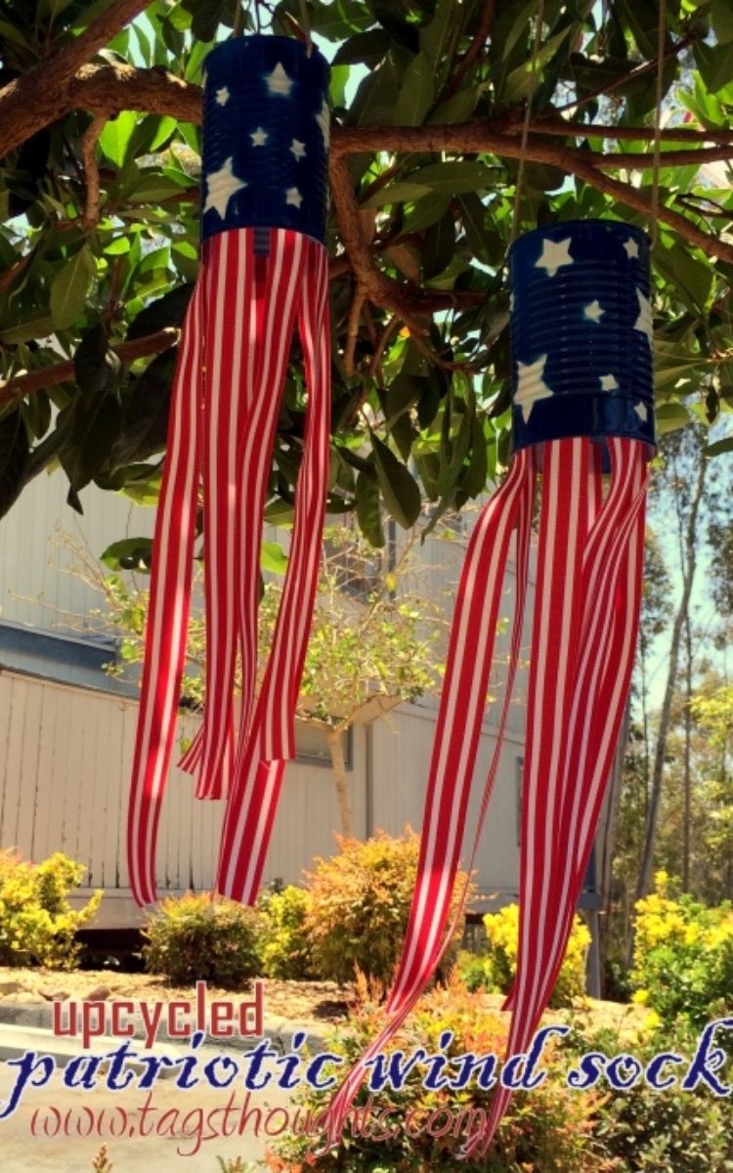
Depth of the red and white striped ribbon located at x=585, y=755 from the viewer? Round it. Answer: 0.99 meters or so.
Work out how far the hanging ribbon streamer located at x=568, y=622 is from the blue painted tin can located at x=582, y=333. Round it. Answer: Roughly 0.15 meters.
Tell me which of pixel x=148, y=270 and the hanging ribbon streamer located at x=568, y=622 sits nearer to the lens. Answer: Should be the hanging ribbon streamer located at x=568, y=622.
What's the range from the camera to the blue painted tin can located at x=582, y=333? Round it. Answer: About 1.01 meters from the camera.
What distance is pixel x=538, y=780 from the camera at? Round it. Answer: Close to 0.99 meters.
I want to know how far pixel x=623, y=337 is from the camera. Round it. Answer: The depth is 1.01 meters.
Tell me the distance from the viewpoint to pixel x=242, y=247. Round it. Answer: Roughly 1.01 meters.
